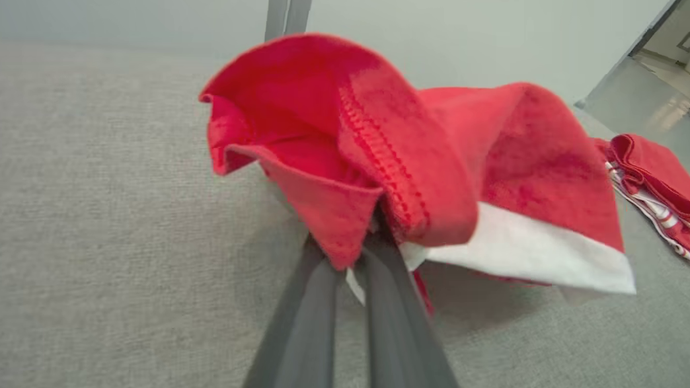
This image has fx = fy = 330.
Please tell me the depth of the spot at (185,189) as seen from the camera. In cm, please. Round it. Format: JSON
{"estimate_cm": 19}

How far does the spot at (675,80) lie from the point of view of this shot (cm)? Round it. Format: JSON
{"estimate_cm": 316}

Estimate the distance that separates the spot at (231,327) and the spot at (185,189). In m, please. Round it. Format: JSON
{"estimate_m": 0.09}

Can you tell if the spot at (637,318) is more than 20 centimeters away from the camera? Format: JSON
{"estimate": true}

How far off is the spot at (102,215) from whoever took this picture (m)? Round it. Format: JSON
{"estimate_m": 0.17}

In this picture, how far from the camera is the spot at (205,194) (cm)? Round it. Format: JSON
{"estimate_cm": 20}

